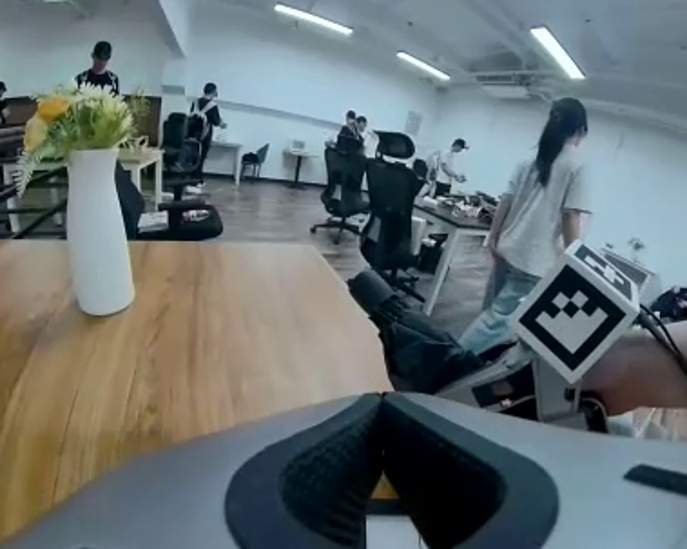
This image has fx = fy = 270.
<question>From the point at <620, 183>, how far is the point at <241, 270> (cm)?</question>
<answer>about 544.3 cm</answer>
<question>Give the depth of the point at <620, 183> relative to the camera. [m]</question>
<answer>about 2.988 m</answer>
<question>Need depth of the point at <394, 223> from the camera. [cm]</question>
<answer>about 171.3 cm</answer>
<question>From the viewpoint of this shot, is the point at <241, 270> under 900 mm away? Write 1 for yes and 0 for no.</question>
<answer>1</answer>
